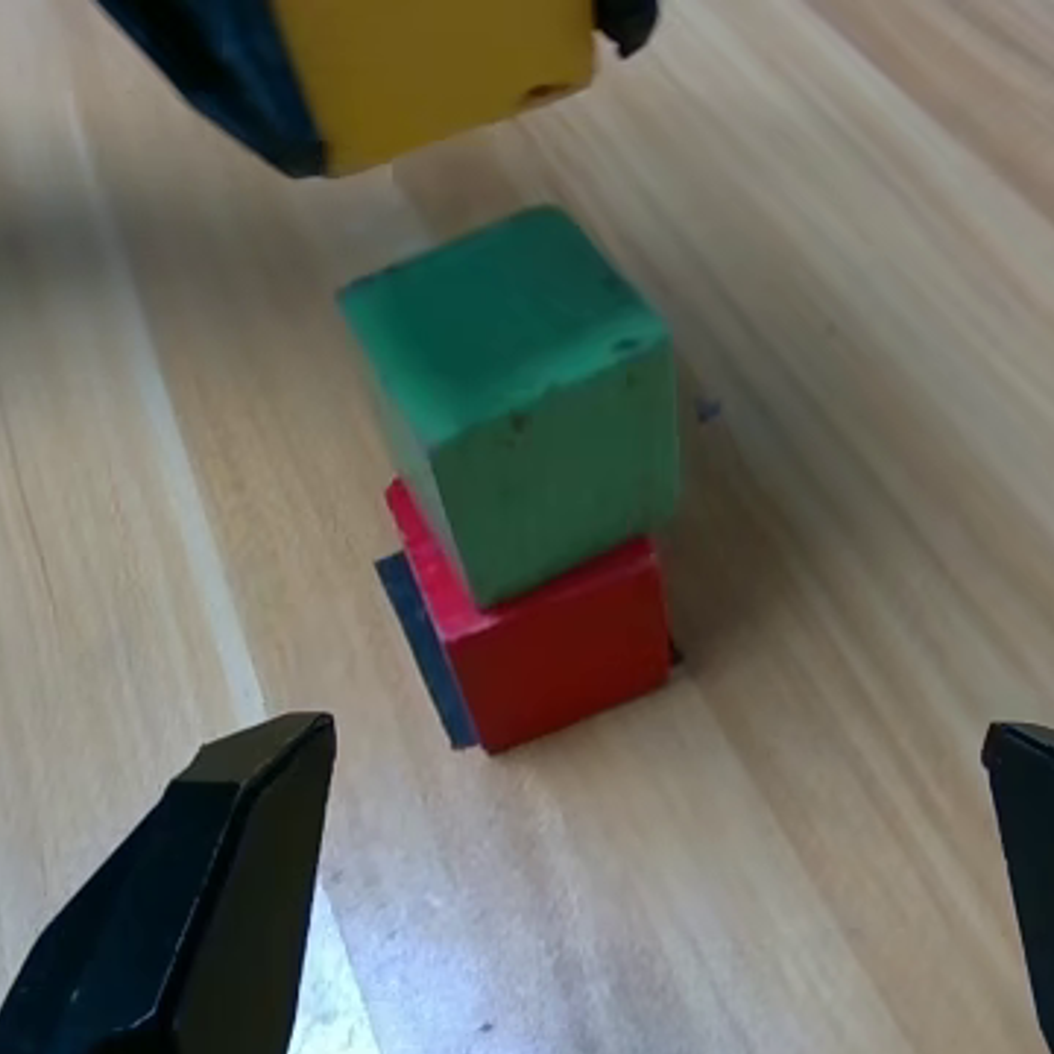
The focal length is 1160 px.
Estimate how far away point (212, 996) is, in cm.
8.8
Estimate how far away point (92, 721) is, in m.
0.239
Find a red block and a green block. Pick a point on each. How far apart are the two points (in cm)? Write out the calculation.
Red block: at (575, 645), depth ≈ 20.9 cm
Green block: at (525, 373), depth ≈ 16.9 cm
Gap across the image ≈ 3.9 cm
Depth gap = 20.9 - 16.9 = 4.0 cm
Total distance = √(gap across the image² + depth gap²) = √(3.9² + 4.0²) = 5.6 cm
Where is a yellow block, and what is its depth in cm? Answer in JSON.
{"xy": [399, 74], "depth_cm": 13.3}
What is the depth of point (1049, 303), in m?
0.269
